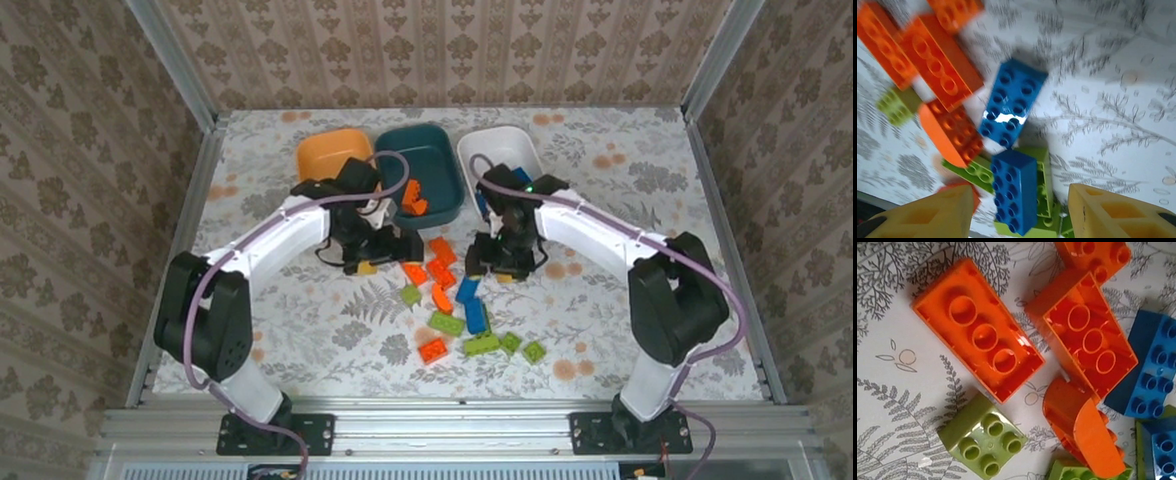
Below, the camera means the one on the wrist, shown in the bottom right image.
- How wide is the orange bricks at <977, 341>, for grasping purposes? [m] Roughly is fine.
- 0.03 m
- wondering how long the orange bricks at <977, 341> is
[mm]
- 64 mm
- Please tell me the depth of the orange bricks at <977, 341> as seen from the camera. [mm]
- 156 mm
